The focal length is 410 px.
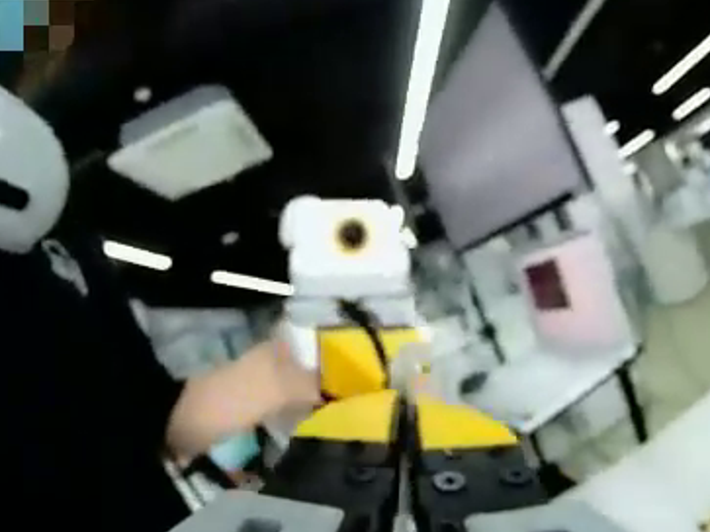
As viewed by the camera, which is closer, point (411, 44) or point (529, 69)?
point (529, 69)

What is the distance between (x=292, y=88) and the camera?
9.342ft

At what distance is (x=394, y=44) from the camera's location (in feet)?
8.695

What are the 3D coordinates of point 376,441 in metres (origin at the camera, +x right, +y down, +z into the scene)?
(0.004, 0.040, 0.090)

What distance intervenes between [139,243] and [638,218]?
5473 mm

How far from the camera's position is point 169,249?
16.054 ft

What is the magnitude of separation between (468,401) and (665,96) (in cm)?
536.6

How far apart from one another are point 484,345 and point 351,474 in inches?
60.44

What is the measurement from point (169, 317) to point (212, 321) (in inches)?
25.65

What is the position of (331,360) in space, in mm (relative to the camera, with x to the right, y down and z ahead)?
(-11, 42, 180)

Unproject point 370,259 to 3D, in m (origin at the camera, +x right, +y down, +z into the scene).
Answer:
(0.010, -0.004, 0.265)

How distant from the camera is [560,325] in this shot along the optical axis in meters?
0.821

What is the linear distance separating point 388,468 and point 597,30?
165.72 inches

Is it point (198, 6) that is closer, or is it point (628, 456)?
point (628, 456)

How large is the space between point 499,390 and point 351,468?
0.806 meters

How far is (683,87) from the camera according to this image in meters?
3.633

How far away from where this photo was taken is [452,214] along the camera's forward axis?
1046mm

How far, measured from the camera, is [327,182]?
181.47 inches

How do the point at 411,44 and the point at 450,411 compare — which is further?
the point at 411,44

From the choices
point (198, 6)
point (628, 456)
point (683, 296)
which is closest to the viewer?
point (628, 456)

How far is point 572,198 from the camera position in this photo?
0.557 metres

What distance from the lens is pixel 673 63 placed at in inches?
138.96

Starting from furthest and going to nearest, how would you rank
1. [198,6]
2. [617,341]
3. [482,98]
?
[198,6] > [482,98] > [617,341]
